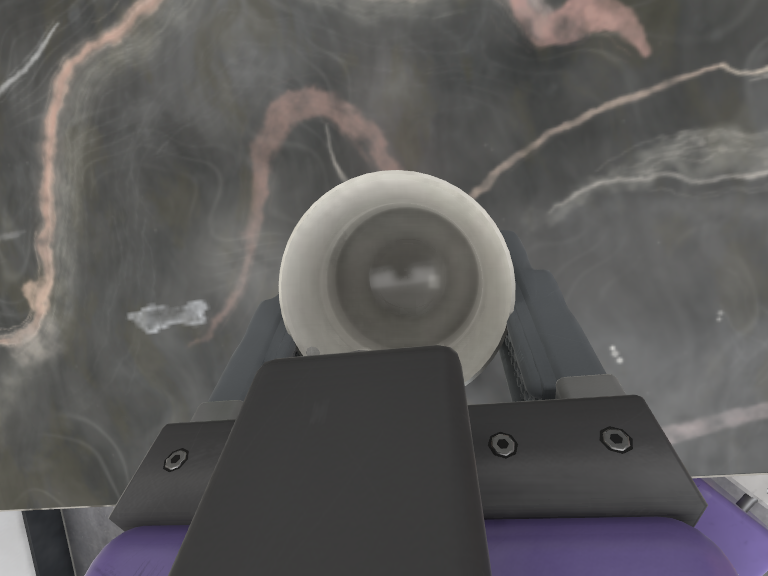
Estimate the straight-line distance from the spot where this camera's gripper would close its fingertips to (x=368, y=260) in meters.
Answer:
0.021

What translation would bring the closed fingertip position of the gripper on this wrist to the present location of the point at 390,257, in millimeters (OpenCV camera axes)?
(-6, -7, 13)

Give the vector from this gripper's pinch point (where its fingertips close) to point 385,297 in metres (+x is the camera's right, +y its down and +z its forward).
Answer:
(-0.008, 0.011, 0.015)

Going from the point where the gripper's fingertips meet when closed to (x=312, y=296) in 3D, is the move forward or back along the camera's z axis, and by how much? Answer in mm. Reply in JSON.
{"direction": "back", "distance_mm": 30}

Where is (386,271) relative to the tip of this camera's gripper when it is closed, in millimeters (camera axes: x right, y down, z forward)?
(-7, -1, 14)

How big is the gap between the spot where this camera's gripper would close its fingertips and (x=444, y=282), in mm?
22

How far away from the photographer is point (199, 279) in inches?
9.93

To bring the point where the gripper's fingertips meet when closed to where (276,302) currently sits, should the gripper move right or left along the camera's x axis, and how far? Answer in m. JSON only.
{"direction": "left", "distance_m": 0.045}

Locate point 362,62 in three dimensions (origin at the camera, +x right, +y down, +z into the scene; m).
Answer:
(-0.013, -0.133, 0.224)

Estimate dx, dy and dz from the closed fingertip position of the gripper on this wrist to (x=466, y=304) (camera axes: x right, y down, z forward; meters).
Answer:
(0.026, 0.013, 0.002)

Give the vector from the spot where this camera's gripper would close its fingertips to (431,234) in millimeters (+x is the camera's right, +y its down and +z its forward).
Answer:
(12, -16, 6)

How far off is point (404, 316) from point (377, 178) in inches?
3.10

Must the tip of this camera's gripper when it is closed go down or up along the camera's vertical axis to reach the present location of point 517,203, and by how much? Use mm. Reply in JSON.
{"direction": "up", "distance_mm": 42}

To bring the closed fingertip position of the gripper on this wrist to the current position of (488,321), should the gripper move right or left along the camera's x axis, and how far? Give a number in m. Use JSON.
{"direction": "right", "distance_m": 0.023}

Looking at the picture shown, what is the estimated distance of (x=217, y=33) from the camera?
234 mm

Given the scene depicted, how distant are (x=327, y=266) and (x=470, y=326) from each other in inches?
2.30

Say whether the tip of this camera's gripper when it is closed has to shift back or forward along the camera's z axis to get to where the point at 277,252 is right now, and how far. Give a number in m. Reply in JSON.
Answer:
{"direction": "forward", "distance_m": 0.085}

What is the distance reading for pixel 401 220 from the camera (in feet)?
0.534

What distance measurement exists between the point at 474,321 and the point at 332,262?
0.202 feet

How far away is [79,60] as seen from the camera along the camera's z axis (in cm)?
24.8
